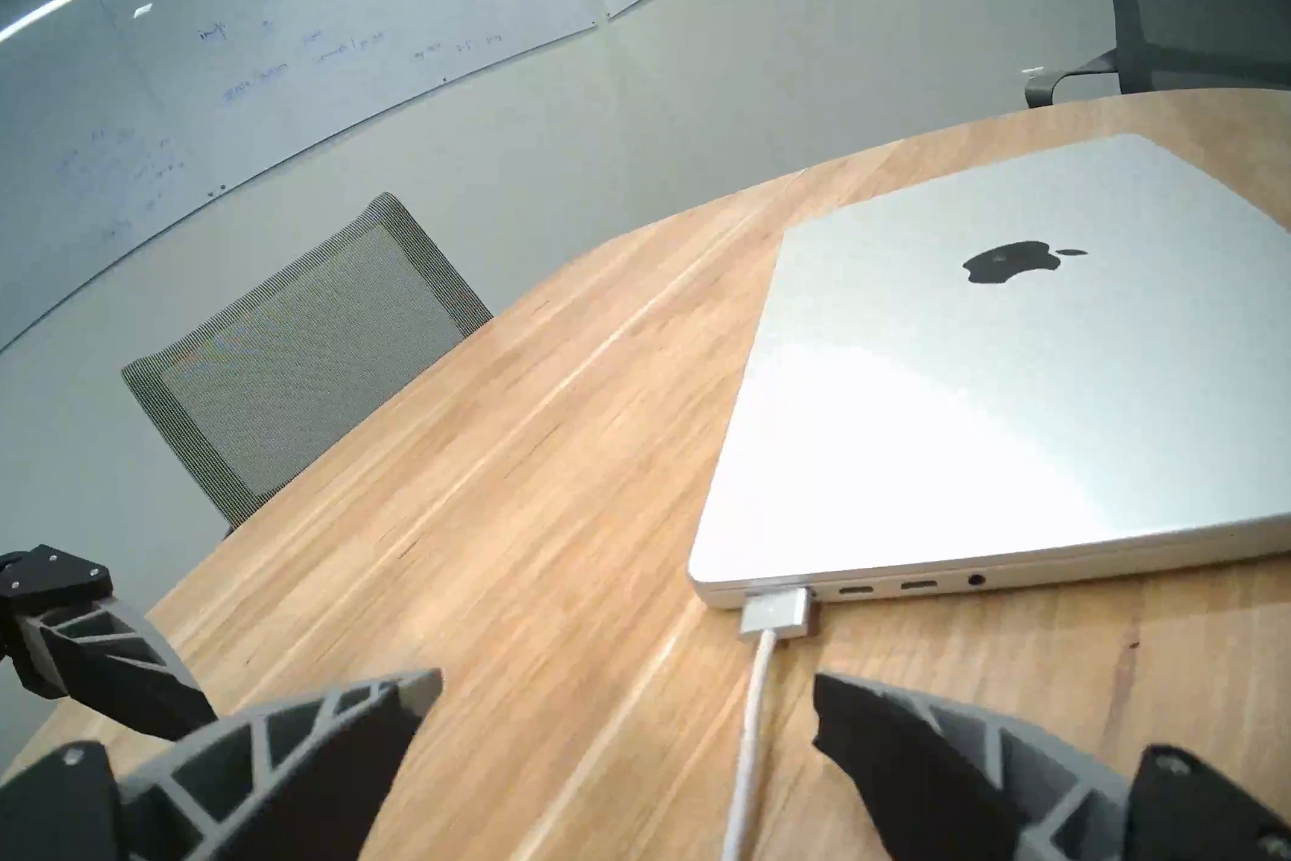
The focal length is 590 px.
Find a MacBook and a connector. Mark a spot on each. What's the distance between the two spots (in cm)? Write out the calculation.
MacBook: pixel (1026, 400), depth ≈ 15.3 cm
Connector: pixel (778, 613), depth ≈ 14.2 cm
Difference across the image ≈ 9.4 cm
Depth difference = 15.3 − 14.2 = 1.1 cm
Total distance = √(difference across the image² + depth difference²) = √(9.4² + 1.1²) = 9.5 cm
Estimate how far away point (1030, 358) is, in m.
0.164
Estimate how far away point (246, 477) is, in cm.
73.4
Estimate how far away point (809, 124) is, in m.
2.008
